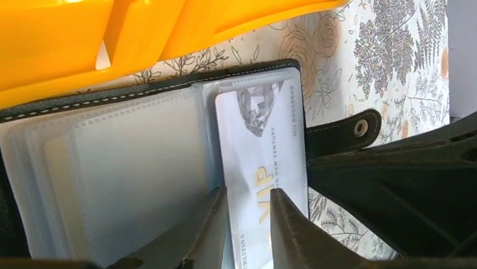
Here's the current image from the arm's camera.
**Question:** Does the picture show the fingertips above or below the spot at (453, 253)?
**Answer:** above

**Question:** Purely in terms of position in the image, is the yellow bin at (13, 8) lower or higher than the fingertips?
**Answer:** higher

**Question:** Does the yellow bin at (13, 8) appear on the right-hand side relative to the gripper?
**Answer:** no

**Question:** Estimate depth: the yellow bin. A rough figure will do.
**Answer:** 6 centimetres

